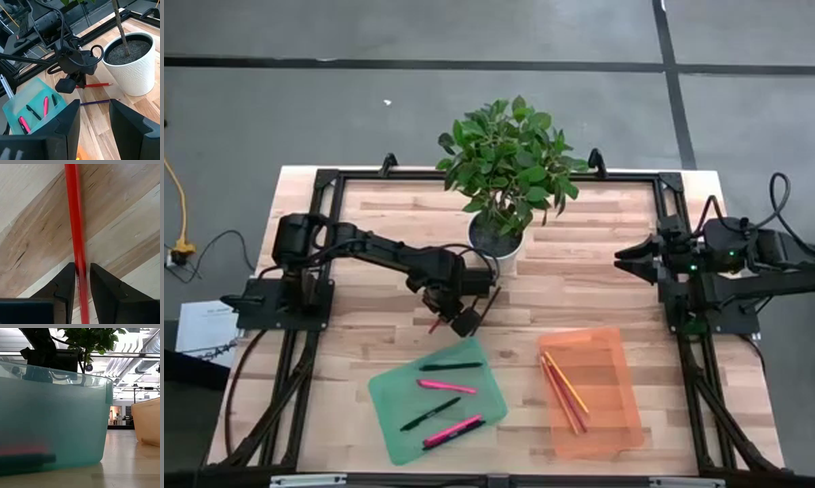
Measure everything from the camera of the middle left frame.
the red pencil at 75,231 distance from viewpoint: 3.6 in
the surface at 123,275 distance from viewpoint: 4.5 in
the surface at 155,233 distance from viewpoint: 4.0 in
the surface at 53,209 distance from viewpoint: 3.4 in
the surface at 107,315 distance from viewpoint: 2.8 in
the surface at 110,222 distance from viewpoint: 3.7 in
